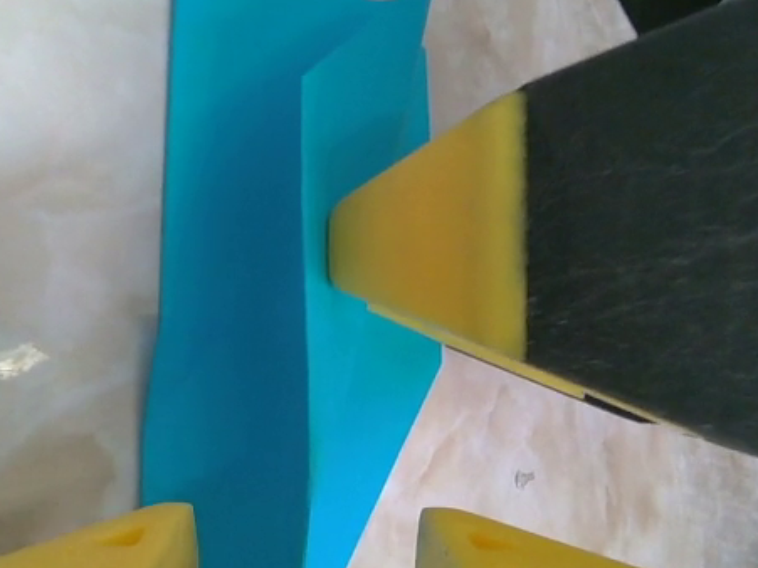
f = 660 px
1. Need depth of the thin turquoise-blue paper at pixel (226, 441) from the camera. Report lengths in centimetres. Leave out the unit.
11.9
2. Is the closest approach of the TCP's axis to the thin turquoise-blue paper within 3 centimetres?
yes
